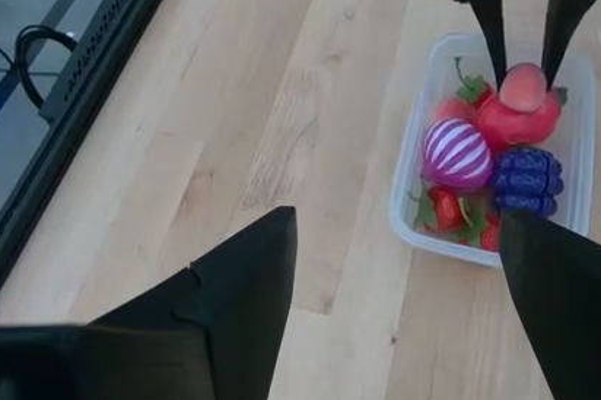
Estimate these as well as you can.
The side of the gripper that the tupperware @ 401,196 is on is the right.
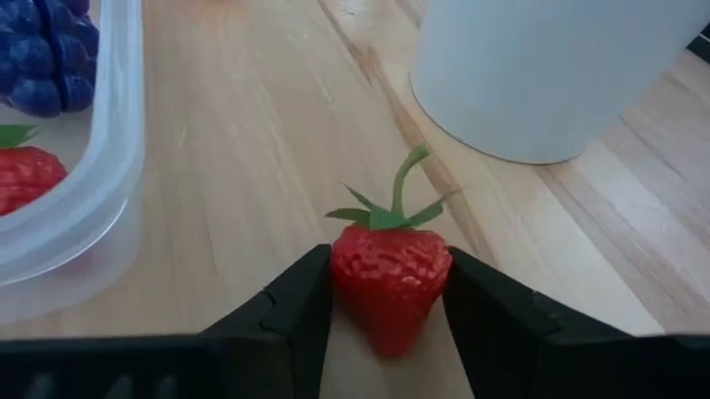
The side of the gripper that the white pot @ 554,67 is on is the right.
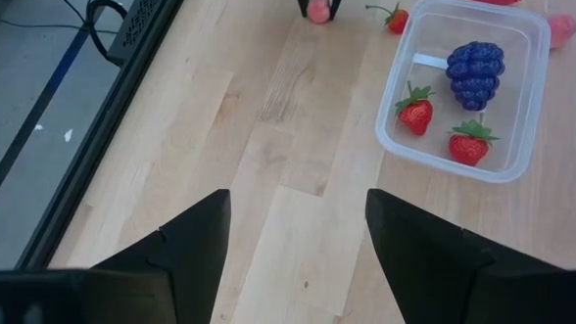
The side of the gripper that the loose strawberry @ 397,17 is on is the right.
